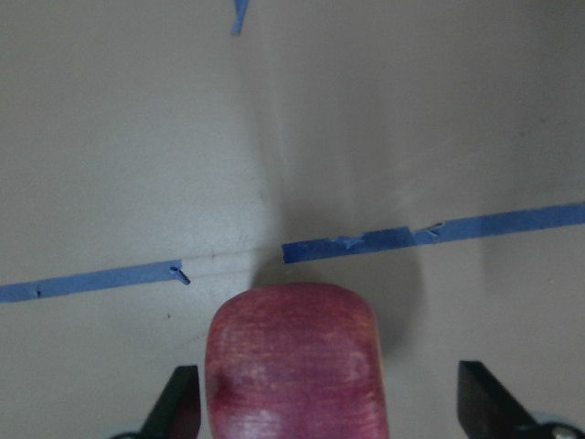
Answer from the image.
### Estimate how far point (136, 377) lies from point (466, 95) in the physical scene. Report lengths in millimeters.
213 mm

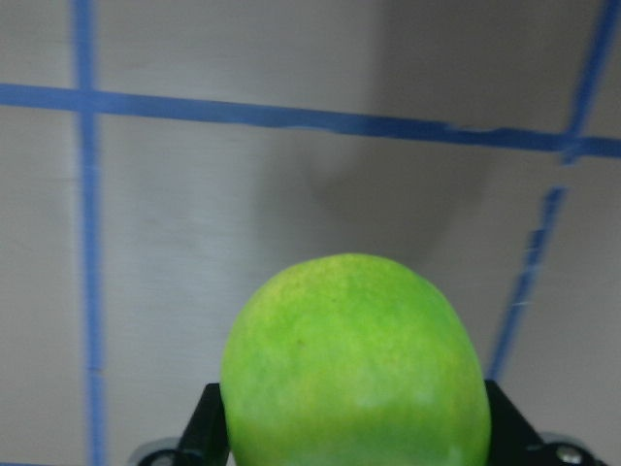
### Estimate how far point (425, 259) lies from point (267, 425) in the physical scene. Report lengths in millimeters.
146 mm

